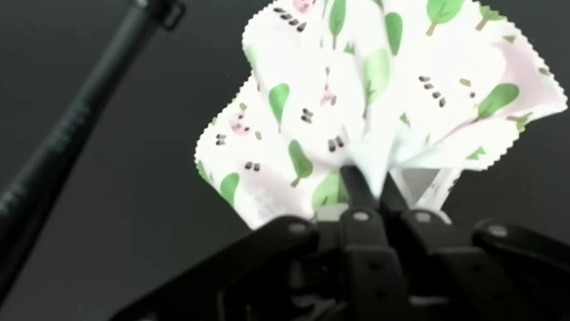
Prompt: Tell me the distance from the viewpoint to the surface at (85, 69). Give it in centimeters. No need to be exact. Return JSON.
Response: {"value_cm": 40}

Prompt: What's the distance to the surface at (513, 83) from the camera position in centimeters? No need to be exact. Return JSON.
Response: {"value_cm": 18}

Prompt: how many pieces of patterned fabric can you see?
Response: there's one piece of patterned fabric.

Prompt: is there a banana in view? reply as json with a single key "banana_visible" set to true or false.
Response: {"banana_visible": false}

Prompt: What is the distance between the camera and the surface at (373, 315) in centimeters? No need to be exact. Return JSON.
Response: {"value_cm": 8}

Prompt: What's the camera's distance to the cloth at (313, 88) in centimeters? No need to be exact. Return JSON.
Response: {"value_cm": 18}

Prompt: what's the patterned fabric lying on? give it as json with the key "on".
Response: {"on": "a dark, plain surface"}

